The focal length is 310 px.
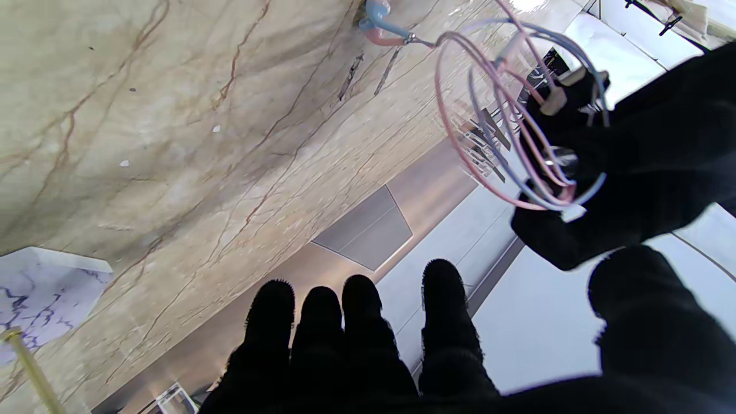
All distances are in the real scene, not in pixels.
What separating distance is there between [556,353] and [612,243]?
585 mm

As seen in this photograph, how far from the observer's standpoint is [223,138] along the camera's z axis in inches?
7.77

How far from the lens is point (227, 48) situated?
153mm

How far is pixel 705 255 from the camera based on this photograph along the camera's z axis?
0.91 m

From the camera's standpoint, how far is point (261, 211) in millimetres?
315

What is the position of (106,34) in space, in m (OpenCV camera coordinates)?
(-0.096, -0.063, 0.113)

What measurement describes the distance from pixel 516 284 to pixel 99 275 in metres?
0.69

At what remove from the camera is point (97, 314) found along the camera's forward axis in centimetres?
23.9

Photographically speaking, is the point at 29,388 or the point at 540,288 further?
the point at 540,288

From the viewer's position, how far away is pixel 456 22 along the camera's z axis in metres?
0.32

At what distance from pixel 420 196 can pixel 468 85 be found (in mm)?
261

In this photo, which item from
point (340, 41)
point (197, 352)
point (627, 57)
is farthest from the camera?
point (627, 57)

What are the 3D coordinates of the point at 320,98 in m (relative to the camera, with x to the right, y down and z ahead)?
(-0.036, -0.084, 0.242)

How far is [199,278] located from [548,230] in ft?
1.05

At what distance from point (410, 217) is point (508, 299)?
0.862 ft

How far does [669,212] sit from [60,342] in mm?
396

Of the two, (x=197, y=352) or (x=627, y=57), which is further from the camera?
(x=627, y=57)

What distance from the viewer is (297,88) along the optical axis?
0.704ft

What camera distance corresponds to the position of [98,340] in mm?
266

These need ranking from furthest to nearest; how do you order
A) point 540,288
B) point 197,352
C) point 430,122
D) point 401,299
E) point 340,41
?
1. point 540,288
2. point 401,299
3. point 430,122
4. point 197,352
5. point 340,41

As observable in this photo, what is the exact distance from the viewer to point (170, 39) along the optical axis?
0.13 m

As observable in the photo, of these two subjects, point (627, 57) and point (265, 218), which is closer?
point (265, 218)

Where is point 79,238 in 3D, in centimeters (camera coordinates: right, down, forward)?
(-16.0, 1.8, 17.2)
